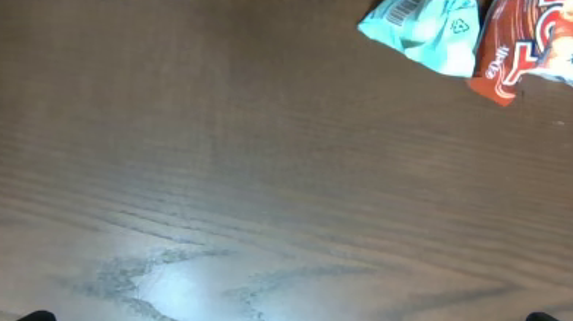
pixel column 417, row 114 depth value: 34.8 cm.
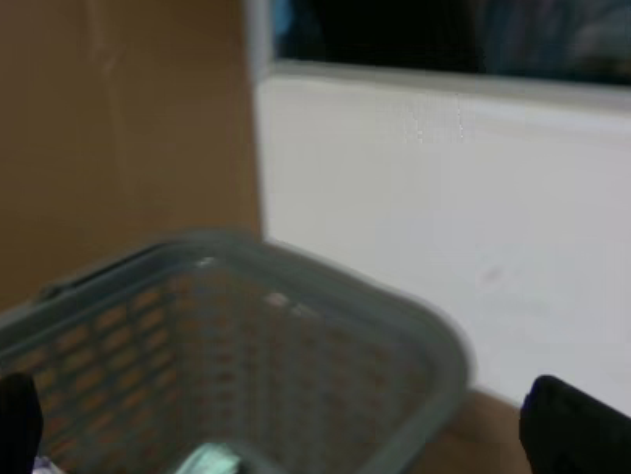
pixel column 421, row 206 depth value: 62.8 cm.
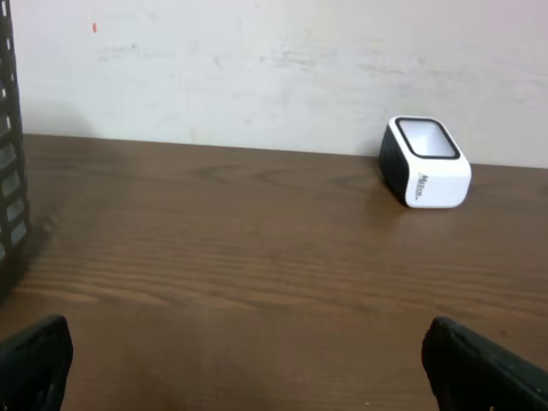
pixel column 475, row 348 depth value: 7.8 cm.
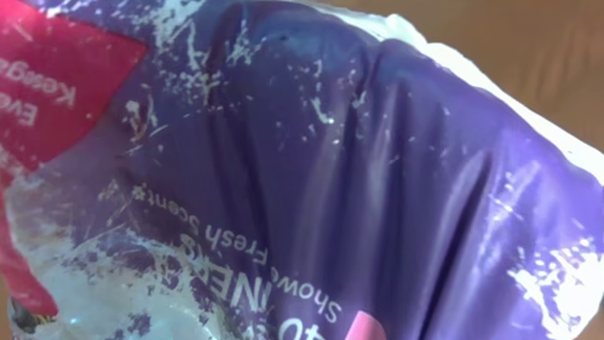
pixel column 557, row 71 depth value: 50.2 cm.
